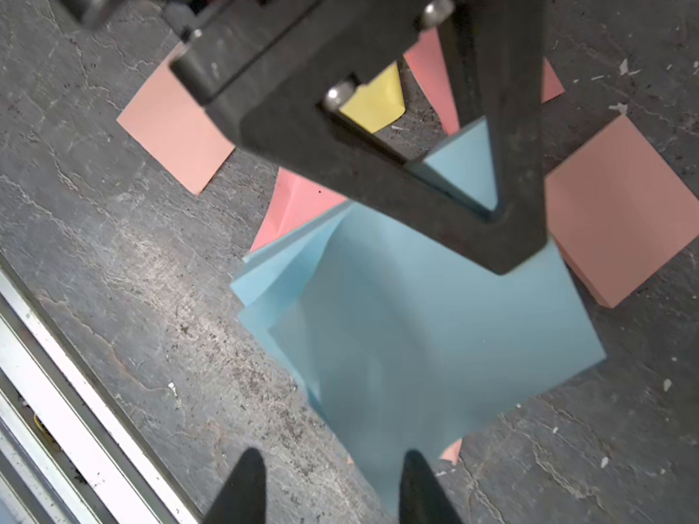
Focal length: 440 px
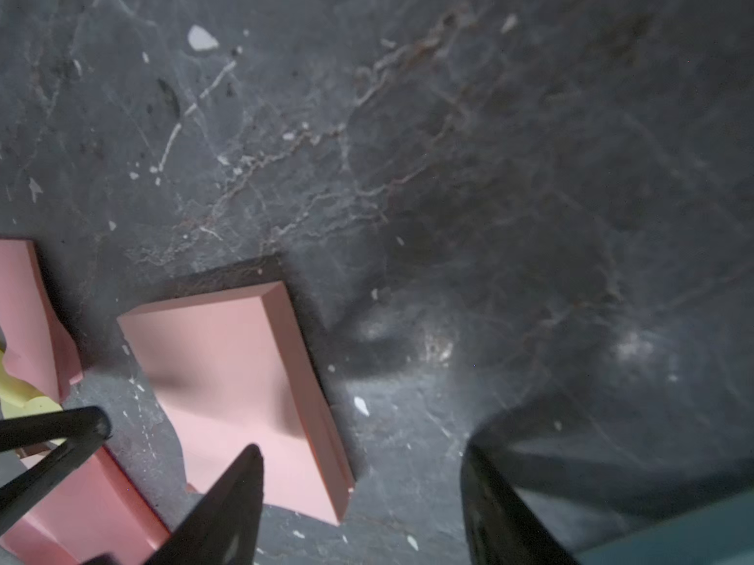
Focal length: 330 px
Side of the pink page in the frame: left.
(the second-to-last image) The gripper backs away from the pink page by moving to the right.
